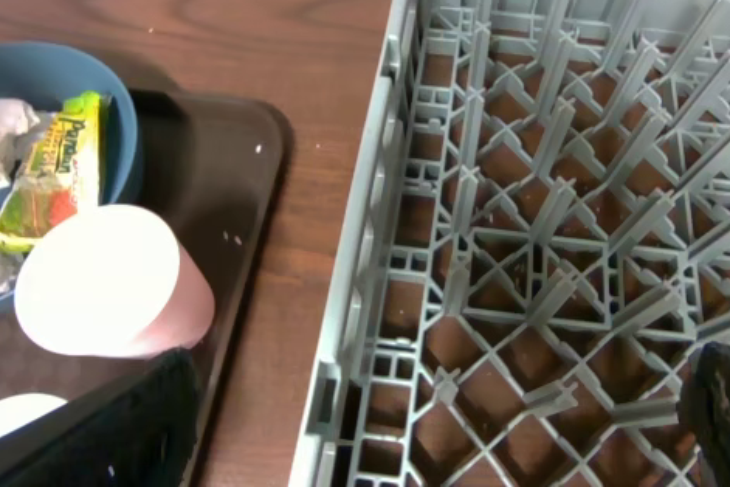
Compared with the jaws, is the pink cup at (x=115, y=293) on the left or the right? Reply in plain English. The pink cup at (x=115, y=293) is positioned to the gripper's left.
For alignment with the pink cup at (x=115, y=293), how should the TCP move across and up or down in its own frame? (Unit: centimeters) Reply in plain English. The in-plane displacement from the gripper axis to the pink cup at (x=115, y=293) amounts to 15.6cm to the left and 6.8cm down.
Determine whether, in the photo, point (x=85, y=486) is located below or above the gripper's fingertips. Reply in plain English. In the photo, point (x=85, y=486) is below the gripper's fingertips.
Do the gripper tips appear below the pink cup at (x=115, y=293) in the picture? Yes.
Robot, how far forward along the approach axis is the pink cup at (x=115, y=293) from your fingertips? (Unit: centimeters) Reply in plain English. Projected onto the approach axis, the distance from the fingertips to the pink cup at (x=115, y=293) comes to 12.9cm.
